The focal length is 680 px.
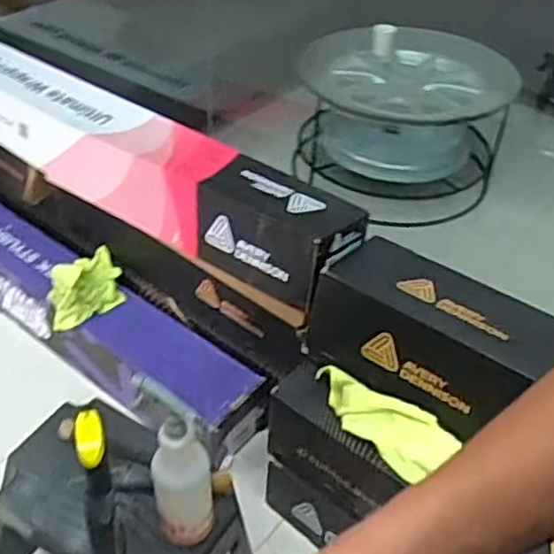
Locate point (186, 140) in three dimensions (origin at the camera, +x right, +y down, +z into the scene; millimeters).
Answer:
(-210, -317, 1544)

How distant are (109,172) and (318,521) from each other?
937 millimetres

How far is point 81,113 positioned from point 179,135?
380 mm

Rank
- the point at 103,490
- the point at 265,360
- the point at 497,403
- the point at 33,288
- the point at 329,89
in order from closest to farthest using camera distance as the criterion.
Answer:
the point at 103,490 < the point at 497,403 < the point at 265,360 < the point at 33,288 < the point at 329,89

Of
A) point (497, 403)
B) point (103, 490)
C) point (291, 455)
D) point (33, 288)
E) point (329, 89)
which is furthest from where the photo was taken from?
point (329, 89)

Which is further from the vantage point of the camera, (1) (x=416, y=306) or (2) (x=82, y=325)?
(2) (x=82, y=325)

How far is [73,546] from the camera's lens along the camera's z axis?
3.513 ft

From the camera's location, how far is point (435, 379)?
4.084ft

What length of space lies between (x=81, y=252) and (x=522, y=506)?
1.725 meters

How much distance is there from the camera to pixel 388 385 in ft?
4.206

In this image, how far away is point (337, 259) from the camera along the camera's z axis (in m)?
1.309

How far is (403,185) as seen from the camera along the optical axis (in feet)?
7.835

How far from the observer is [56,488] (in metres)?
1.137

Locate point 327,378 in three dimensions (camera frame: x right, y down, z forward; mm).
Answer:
(96, 196, 1342)

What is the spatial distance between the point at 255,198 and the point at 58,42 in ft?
3.310

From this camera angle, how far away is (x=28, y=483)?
3.762 ft

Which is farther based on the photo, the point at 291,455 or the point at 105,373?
the point at 105,373

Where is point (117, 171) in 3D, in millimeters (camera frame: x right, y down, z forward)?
(-394, -261, 1635)

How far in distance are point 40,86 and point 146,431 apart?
1134 millimetres

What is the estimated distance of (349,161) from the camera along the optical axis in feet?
7.649

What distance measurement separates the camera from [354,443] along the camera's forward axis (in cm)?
126.9

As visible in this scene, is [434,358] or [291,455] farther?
[291,455]

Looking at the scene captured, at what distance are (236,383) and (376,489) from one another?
0.489 metres
